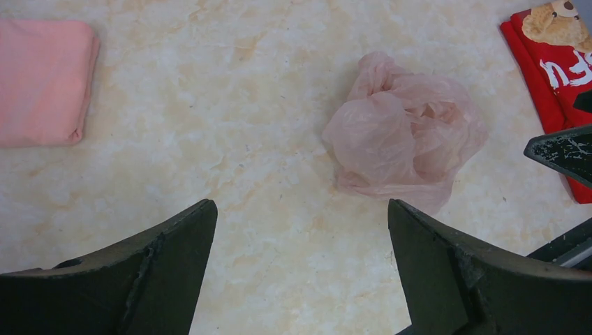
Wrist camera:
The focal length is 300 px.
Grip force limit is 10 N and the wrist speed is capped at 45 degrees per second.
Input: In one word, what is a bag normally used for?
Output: Carrying
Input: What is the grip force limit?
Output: The grip force limit is 10 N.
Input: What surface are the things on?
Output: They are on a smooth, cream-coloured surface with a marbled look.
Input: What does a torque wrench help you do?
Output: It helps you tighten a bolt or nut to a set torque.
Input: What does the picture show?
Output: Black gripper fingers reach over a pale marbled surface with a crumpled, thin pink bag, a folded pink cloth and a red item with a bear design.
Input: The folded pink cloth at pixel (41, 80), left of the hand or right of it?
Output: Left.
